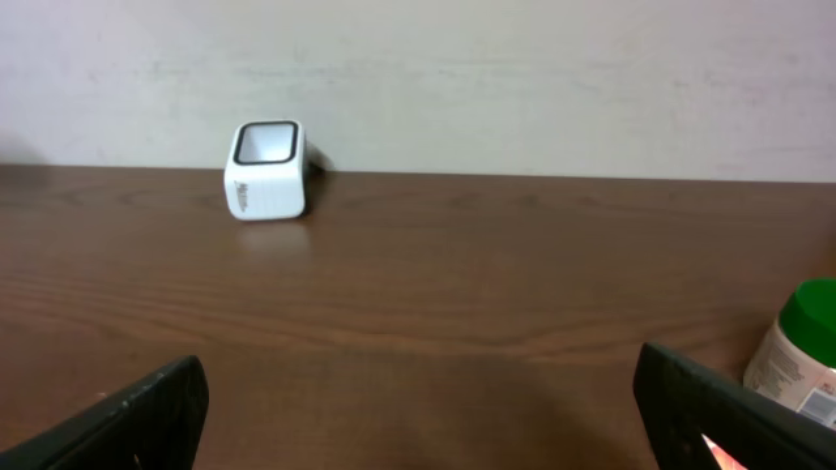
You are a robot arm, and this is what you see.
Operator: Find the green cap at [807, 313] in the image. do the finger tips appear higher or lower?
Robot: lower
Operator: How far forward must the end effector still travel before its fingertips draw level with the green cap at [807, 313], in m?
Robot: 0.131
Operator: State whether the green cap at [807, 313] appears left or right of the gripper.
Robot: right
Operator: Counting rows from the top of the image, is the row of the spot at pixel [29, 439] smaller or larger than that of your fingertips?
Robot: larger
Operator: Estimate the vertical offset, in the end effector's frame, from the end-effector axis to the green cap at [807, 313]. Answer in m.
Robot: 0.072 down
